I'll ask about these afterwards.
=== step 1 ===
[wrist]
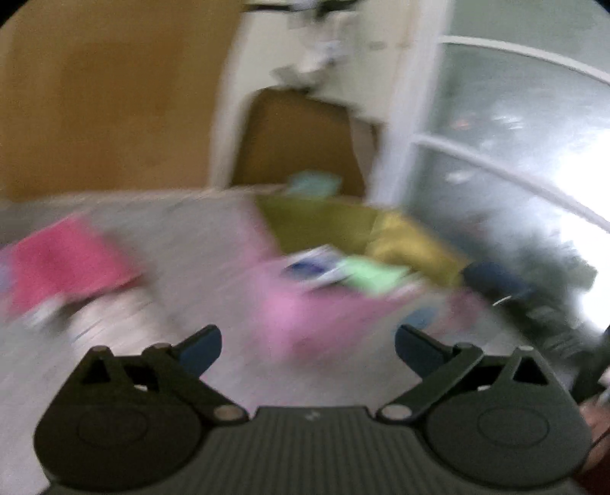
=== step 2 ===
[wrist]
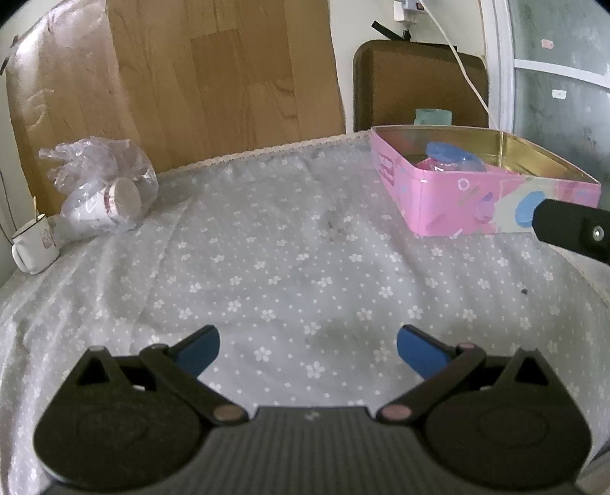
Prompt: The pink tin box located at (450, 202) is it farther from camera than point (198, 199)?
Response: No

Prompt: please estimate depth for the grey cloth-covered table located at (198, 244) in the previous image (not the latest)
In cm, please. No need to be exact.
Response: That's 39 centimetres.

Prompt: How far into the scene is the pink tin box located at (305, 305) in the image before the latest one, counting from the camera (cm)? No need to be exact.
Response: Depth: 21 centimetres.

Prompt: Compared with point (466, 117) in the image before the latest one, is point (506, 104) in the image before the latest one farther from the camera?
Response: No

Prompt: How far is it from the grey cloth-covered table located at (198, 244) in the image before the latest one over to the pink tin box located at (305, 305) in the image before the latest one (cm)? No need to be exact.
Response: About 25 centimetres.

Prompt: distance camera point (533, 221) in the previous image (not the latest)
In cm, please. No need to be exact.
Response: 40 centimetres, roughly.

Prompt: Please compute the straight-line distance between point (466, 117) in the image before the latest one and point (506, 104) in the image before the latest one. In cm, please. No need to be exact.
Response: I get 10 centimetres.

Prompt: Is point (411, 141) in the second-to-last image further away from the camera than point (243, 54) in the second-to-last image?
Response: Yes

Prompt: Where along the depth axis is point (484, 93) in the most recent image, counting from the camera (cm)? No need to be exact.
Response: Estimated at 51 centimetres.

